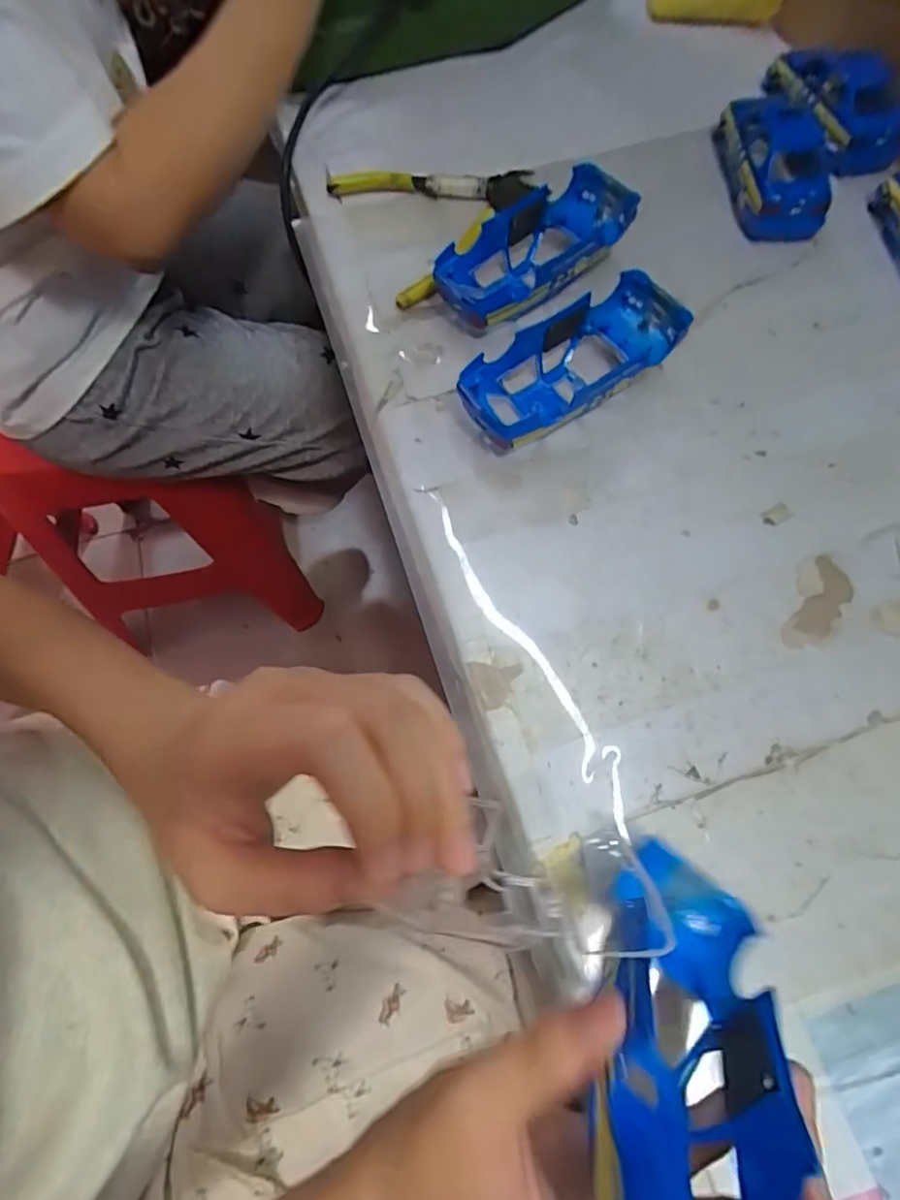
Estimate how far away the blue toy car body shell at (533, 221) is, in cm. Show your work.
Opposite edges: (447, 307), (624, 185)
Real span ~ 13.4 cm
Span in the image = sqrt((624 - 447)**2 + (307 - 185)**2) = 215 px
Focal length ~ 580 px
Depth = focal length * real span / span in the image = 580 * 13.4 / 215 = 36.1 cm
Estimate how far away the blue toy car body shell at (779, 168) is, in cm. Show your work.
Opposite edges: (772, 95), (772, 242)
Real span ~ 10.2 cm
Span in the image = 242 - 95 = 147 px
Depth = focal length * real span / span in the image = 580 * 10.2 / 147 = 40.2 cm
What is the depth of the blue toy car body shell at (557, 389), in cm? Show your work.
Opposite edges: (471, 421), (680, 303)
Real span ~ 13.6 cm
Span in the image = sqrt((680 - 471)**2 + (421 - 303)**2) = 240 px
Depth = focal length * real span / span in the image = 580 * 13.6 / 240 = 32.9 cm
